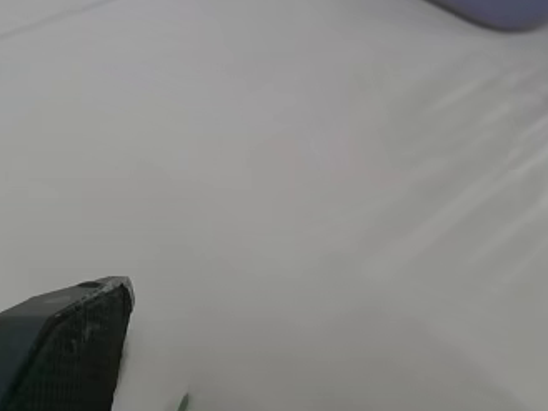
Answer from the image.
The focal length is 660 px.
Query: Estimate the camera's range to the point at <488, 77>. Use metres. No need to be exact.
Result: Approximately 0.30 metres.
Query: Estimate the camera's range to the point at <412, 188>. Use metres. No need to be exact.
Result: Approximately 0.25 metres.
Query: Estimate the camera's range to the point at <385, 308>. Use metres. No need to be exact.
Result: Approximately 0.20 metres.
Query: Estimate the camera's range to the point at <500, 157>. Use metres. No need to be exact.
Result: Approximately 0.26 metres.
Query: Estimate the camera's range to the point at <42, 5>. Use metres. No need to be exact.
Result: Approximately 0.32 metres.
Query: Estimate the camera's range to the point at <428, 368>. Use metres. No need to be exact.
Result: Approximately 0.19 metres.
